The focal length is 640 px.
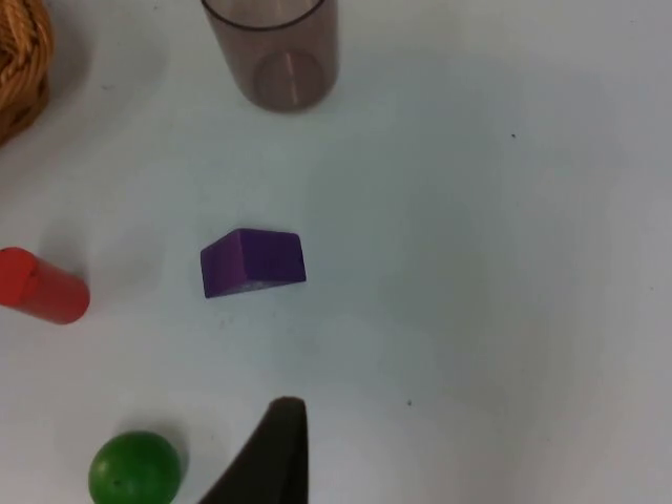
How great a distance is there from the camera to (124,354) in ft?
1.178

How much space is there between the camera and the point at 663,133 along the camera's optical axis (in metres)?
0.376

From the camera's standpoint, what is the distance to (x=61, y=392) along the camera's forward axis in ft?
1.167

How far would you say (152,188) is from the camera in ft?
1.258

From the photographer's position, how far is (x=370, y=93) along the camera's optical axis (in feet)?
1.287

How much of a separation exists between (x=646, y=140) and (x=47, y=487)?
386mm

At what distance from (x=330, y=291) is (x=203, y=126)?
5.12 inches

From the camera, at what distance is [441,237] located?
0.367 meters

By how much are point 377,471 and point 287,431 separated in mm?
251

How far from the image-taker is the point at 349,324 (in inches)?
14.05

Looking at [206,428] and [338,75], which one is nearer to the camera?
[206,428]

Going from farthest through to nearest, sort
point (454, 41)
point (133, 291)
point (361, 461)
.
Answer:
point (454, 41)
point (133, 291)
point (361, 461)

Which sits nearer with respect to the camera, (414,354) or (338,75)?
(414,354)

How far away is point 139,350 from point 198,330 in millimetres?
35

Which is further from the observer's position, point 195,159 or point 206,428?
point 195,159

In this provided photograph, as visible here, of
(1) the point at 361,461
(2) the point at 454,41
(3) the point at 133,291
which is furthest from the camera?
(2) the point at 454,41

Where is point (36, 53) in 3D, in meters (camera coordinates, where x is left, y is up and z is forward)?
(0.156, 0.114, 0.338)

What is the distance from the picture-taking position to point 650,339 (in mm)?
347

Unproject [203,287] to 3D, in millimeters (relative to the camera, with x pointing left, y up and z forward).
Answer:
(75, -10, 367)

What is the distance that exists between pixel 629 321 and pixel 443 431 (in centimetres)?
11.7

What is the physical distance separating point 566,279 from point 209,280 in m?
0.199

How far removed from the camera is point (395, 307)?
1.175ft

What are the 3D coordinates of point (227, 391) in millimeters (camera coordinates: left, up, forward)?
(59, -66, 351)
